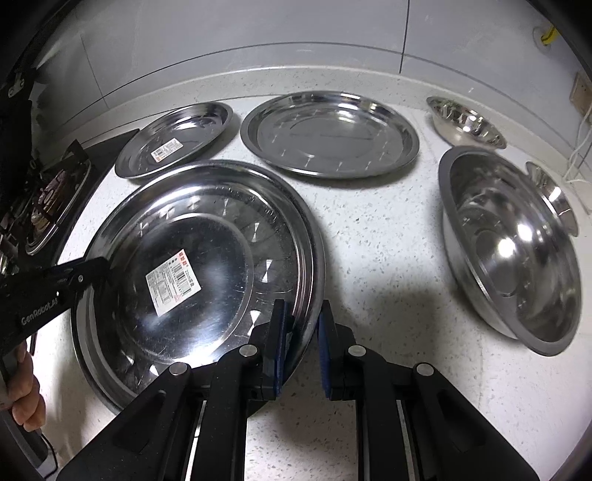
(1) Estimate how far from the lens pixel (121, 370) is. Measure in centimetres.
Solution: I'd estimate 10 cm.
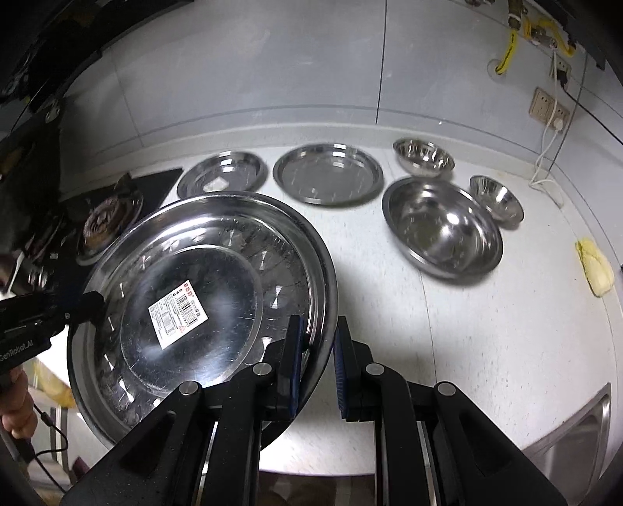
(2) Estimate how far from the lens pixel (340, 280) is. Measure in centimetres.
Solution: I'd estimate 28 cm.
